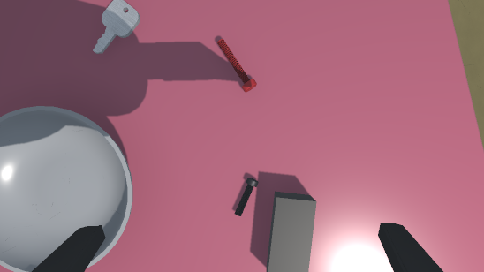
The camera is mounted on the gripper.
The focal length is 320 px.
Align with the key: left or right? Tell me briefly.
Easy: left.

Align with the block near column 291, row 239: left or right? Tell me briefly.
Easy: right.

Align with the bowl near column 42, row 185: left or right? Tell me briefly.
Easy: left.

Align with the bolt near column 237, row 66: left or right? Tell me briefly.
Easy: left.

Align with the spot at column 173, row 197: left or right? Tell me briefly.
Easy: left.

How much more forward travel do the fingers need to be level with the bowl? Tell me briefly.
The bowl: 0.121 m.

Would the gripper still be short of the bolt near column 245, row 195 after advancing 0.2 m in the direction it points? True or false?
False

